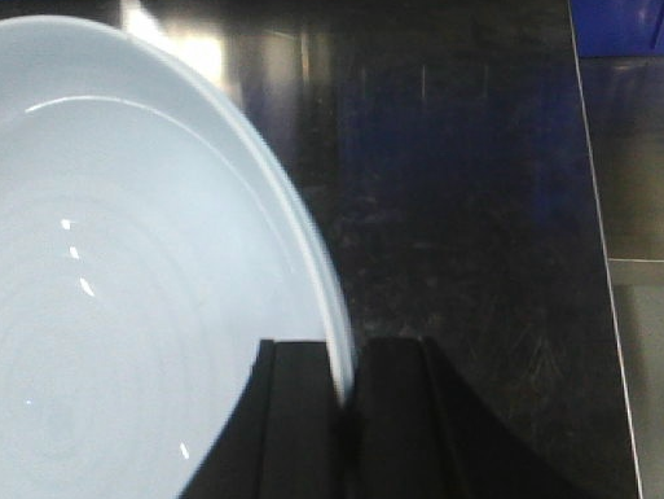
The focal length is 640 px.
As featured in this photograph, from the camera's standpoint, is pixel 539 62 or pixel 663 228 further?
pixel 663 228

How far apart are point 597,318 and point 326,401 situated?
0.800ft

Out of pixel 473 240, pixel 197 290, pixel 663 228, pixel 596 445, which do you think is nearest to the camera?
pixel 197 290

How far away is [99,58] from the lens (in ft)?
0.522

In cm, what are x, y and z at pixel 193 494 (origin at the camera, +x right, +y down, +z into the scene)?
(-1.6, 2.9, 7.8)

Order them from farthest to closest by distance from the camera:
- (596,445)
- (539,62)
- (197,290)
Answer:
(539,62)
(596,445)
(197,290)

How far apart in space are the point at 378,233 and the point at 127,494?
21.3 centimetres

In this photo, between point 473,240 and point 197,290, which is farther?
point 473,240

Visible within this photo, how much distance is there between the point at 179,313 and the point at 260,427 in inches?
3.38

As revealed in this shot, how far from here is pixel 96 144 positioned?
0.577 feet

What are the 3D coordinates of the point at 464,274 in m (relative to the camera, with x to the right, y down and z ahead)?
(0.068, 0.013, 0.330)

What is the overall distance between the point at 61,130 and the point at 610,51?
938 mm

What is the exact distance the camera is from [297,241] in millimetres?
110

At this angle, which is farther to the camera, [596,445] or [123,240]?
[596,445]

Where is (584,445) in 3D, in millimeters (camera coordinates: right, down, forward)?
(105, 81, 272)

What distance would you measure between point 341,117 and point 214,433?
0.295 metres

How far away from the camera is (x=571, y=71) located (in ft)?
1.348

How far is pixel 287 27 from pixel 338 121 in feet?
0.392

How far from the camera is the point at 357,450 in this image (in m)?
0.089

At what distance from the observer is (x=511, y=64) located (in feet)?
1.383

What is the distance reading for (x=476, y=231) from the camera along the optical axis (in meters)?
0.345

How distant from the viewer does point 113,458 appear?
17.4 cm

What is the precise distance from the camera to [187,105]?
15.3 cm
